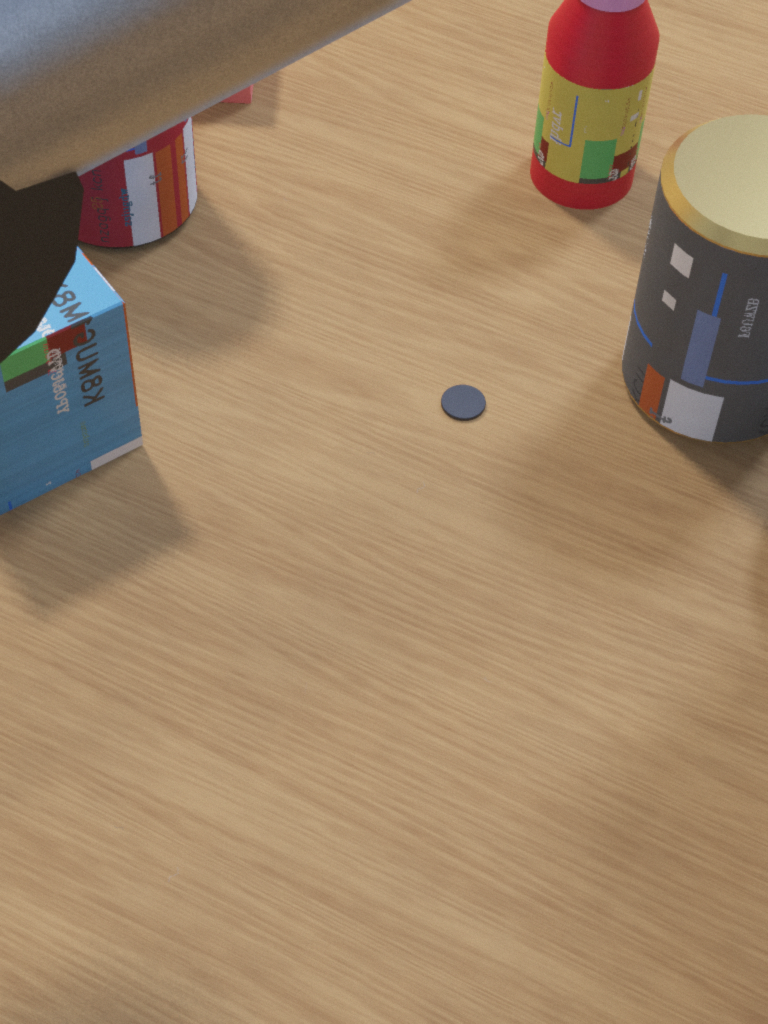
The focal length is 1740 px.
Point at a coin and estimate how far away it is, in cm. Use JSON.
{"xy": [463, 402], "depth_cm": 69.5}
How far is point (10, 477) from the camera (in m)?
0.644
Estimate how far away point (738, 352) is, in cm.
64.2
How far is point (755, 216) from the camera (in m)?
0.608
